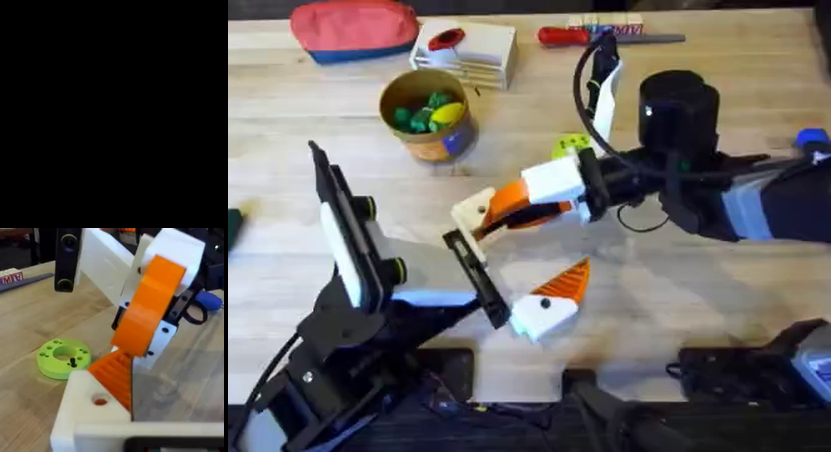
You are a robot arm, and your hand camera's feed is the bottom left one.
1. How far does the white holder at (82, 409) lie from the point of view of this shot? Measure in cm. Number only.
10.2
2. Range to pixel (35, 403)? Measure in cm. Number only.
33.0
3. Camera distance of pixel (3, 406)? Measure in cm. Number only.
32.1
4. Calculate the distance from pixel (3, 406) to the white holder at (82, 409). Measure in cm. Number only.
26.5
